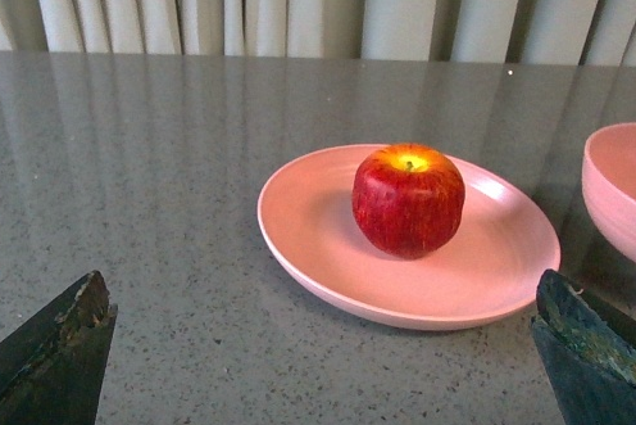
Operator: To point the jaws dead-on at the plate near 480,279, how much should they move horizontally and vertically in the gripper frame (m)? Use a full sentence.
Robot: The alignment correction needed for the plate near 480,279 in the end effector's frame is 0.124 m to the right and 0.148 m down.
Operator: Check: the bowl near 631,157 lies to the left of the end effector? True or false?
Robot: False.
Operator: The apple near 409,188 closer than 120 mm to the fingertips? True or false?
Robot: False.
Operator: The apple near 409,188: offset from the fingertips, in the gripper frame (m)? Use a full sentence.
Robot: In the end effector's own frame, reaching the apple near 409,188 takes a move of 0.075 m to the right, 0.090 m down and 0.178 m forward.
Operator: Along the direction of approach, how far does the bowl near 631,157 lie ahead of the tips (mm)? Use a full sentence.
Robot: The fingertips would draw even with the bowl near 631,157 after a forward move of 243 mm.
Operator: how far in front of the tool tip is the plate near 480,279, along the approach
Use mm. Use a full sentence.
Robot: In the pointing direction, the distance still to close between the jaws and the plate near 480,279 is 164 mm.
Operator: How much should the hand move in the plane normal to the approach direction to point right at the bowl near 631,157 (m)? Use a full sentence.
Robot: To line the gripper up with the bowl near 631,157 in its own frame, it should move 0.254 m to the right and 0.105 m down.
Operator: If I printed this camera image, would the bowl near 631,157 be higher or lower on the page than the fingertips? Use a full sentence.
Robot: In the camera image, the bowl near 631,157 appears higher than the fingertips.
